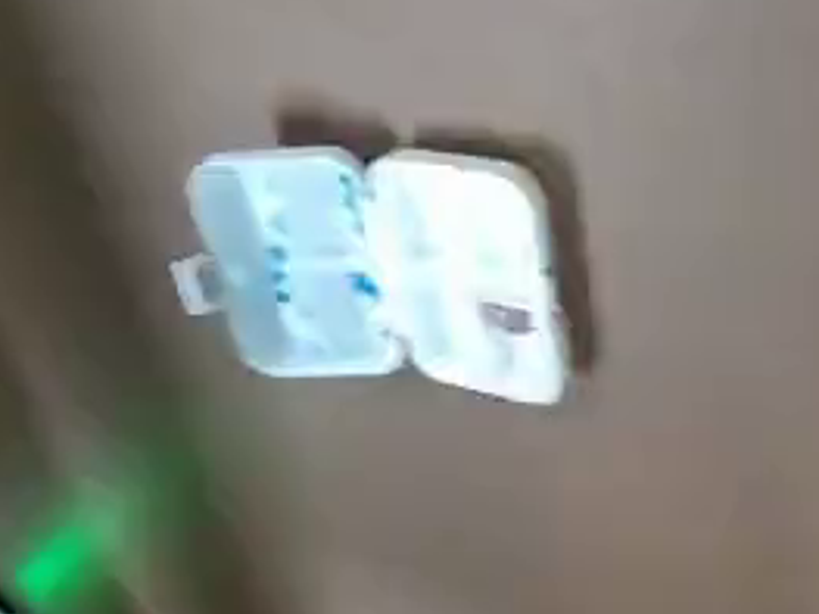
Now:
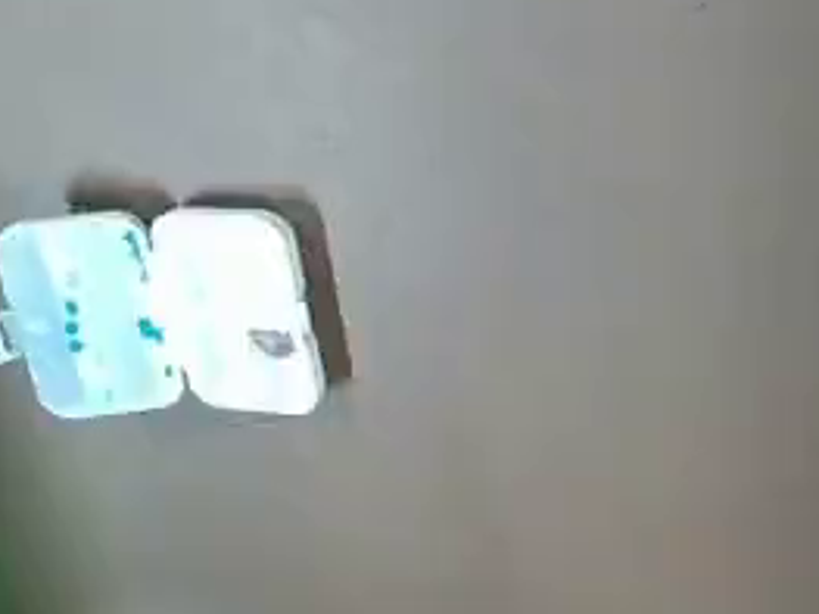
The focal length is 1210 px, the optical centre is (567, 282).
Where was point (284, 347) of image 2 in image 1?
[523, 324]
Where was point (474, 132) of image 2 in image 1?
[788, 90]
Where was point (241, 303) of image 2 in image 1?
[473, 269]
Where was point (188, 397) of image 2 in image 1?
[407, 366]
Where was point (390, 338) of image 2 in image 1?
[652, 326]
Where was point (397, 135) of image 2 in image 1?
[681, 85]
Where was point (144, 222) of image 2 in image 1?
[362, 164]
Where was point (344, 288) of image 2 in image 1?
[600, 260]
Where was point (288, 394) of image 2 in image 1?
[524, 375]
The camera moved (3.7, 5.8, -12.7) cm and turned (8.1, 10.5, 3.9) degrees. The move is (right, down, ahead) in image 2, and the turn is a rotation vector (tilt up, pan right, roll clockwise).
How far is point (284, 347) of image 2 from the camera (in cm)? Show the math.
Same point in image 1: (523, 324)
Lens distortion: small
With the camera's turn undone = (523, 324) rotated by (-8.1, -10.5, -3.9) degrees = (303, 512)
Disparity in y = 512 - 347 = 165 px
Pixels from centre = 512 - 282 = 230 px
Depth = (focal length * move down - pixels from centre * move ahead) / disparity = (1210 * 5.8 - 230 * (-12.7)) / 165 = (7018 - (-2921)) / 165 = 9939 / 165 = 60.2 cm
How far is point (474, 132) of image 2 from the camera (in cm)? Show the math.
Same point in image 1: (788, 90)
Lens distortion: small
With the camera's turn undone = (788, 90) rotated by (-8.1, -10.5, -3.9) degrees = (555, 258)
Disparity in y = 258 - 132 = 126 px
Pixels from centre = 258 - 282 = -24 px
Depth = (focal length * move down - pixels from centre * move ahead) / disparity = (1210 * 5.8 - (-24) * (-12.7)) / 126 = (7018 - 304.8) / 126 = 6713.2 / 126 = 53.3 cm
